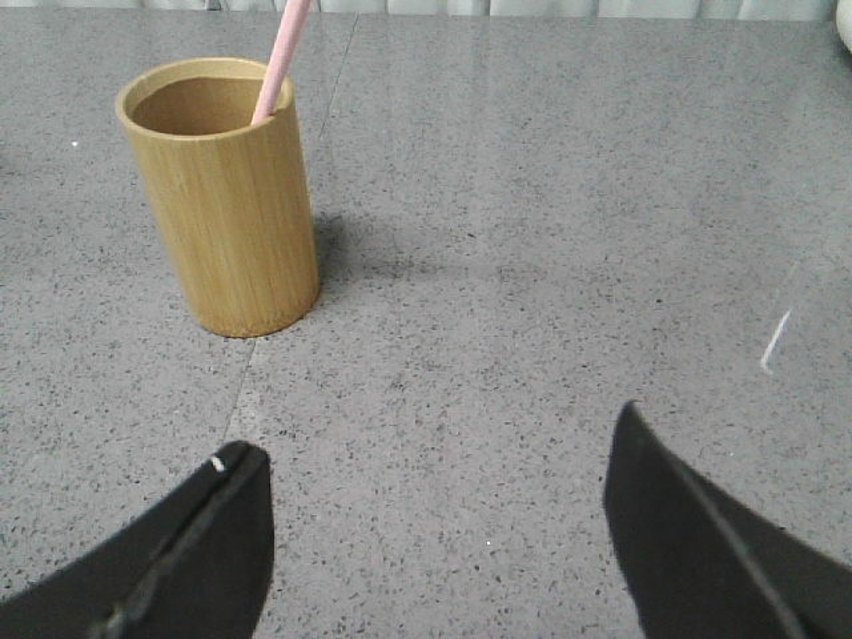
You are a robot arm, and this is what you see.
Question: What does the cup at (x=226, y=187) measure across?
Options: 0.3 in | 0.6 in | 1.4 in | 3.1 in
Answer: 3.1 in

Question: Guess the length of the cup at (x=226, y=187).
Options: 28.1 in | 12.9 in | 61.4 in | 5.9 in
Answer: 5.9 in

Question: Estimate the camera's range to the cup at (x=226, y=187).
Options: 12.0 in | 3.9 in | 2.2 in | 6.9 in
Answer: 12.0 in

